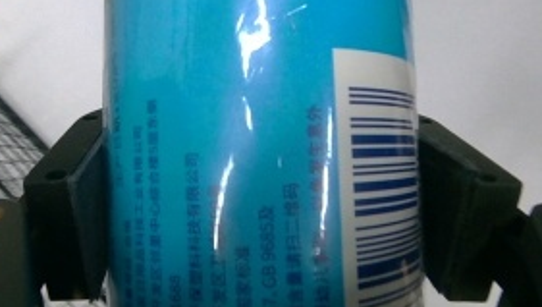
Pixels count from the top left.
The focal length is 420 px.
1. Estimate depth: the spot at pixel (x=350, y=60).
2.8 in.
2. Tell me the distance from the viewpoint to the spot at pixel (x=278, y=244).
2.6 in.
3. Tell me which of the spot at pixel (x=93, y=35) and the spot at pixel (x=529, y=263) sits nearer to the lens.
The spot at pixel (x=529, y=263).
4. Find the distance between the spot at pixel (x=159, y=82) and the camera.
2.7 in.
